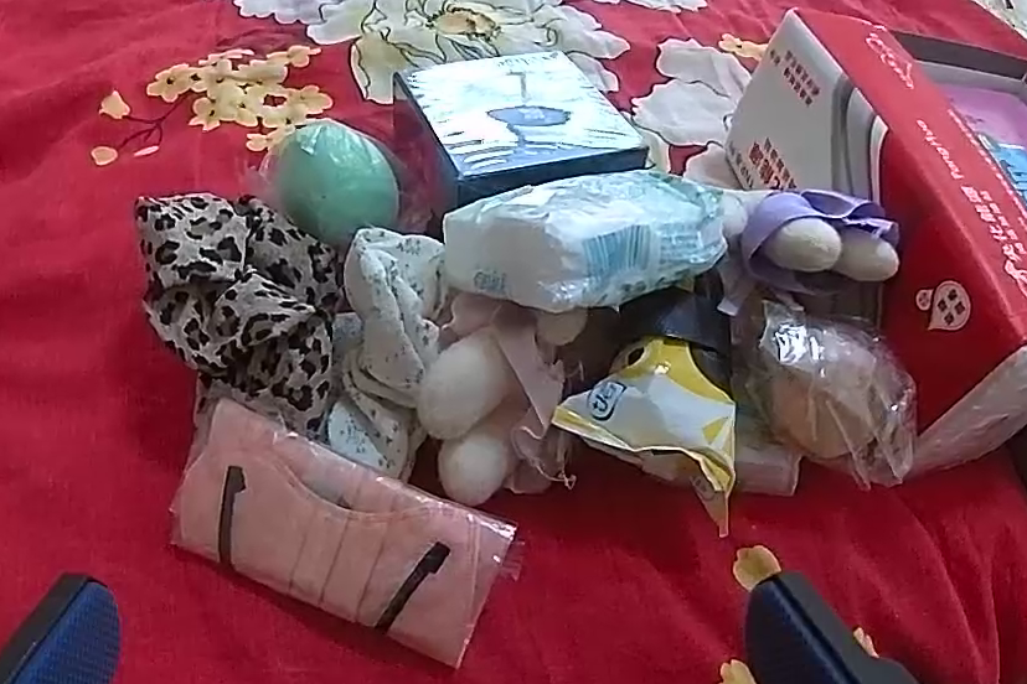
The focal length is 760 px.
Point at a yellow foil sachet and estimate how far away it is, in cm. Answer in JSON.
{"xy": [656, 415], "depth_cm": 21.3}
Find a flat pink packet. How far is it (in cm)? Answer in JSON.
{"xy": [342, 550], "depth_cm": 20.4}
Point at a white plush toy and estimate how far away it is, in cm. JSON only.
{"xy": [476, 384], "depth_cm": 20.9}
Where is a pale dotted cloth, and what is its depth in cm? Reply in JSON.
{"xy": [381, 314], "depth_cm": 21.5}
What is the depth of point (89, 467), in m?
0.235
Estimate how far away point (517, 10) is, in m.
0.417
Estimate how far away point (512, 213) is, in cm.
20.3
